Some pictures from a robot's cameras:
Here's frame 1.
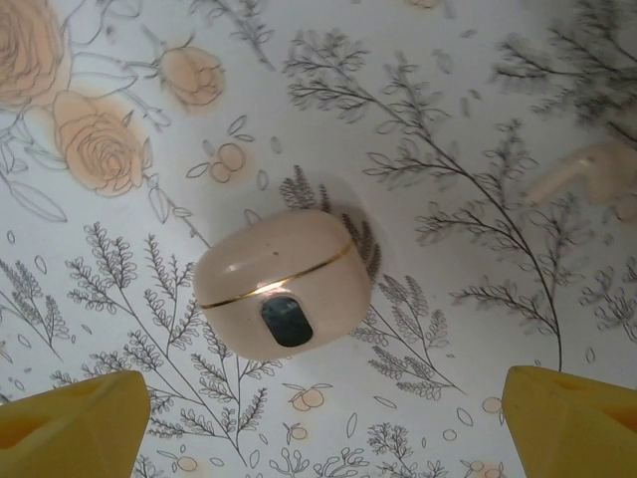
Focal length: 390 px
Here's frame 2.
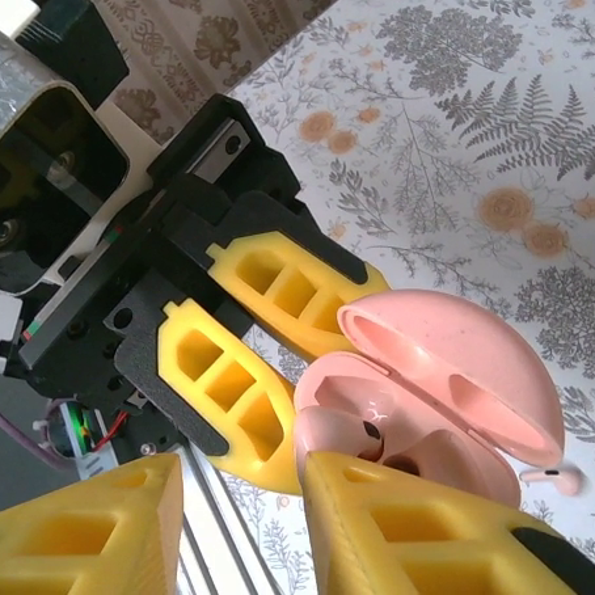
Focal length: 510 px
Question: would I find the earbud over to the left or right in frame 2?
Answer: right

